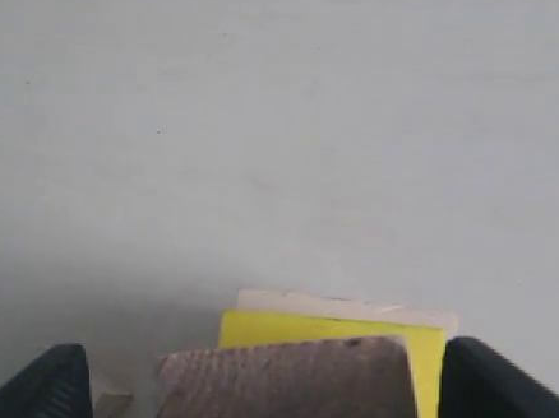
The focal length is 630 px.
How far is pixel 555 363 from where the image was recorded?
28.7 cm

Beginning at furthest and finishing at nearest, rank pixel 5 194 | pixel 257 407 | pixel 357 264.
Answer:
pixel 5 194, pixel 357 264, pixel 257 407

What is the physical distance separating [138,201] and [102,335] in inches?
2.88

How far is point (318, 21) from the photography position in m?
0.355

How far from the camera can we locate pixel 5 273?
0.340 metres

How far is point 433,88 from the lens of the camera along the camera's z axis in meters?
0.334

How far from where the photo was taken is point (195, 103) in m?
0.352

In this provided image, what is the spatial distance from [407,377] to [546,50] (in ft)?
0.878

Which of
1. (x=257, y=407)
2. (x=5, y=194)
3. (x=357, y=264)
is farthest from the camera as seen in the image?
(x=5, y=194)

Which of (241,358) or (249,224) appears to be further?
(249,224)

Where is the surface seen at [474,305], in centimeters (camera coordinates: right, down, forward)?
(9.1, 4.5, 29.9)

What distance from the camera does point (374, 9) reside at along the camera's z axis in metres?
0.352

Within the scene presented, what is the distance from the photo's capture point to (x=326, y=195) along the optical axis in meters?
0.325

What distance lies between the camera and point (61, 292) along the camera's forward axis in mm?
332

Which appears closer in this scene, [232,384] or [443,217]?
[232,384]

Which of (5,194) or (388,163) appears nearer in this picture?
(388,163)

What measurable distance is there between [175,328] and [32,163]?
0.130 m

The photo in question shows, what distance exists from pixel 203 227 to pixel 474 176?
0.140 m

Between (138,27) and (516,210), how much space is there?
0.234 meters

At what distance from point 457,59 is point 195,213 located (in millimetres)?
160

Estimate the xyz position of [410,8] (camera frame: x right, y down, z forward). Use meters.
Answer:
(0.071, -0.110, 0.349)

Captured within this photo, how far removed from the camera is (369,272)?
0.311m

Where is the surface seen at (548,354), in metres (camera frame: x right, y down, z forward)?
(0.120, 0.066, 0.289)
